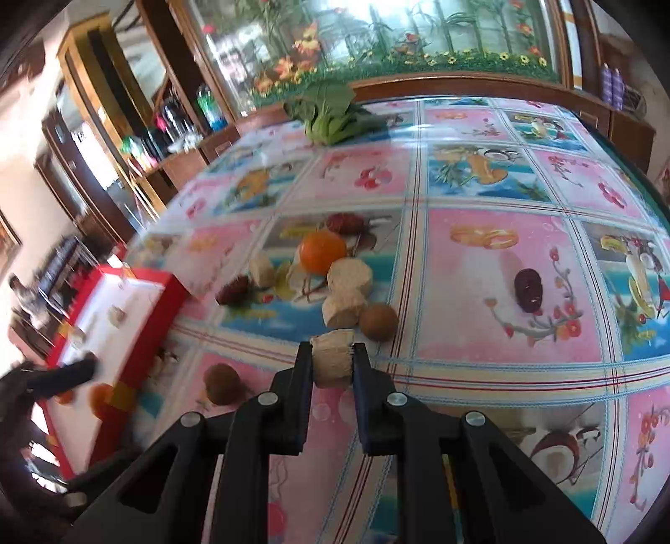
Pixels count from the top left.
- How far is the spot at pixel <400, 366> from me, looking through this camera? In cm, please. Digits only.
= 12.7
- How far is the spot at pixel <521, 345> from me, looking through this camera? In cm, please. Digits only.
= 10.9
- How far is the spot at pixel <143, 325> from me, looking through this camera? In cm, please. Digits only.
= 17.3
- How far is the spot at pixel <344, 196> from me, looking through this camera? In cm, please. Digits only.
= 24.4
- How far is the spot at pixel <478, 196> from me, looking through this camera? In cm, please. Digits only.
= 19.0
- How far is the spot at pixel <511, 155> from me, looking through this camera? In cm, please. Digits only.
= 21.9
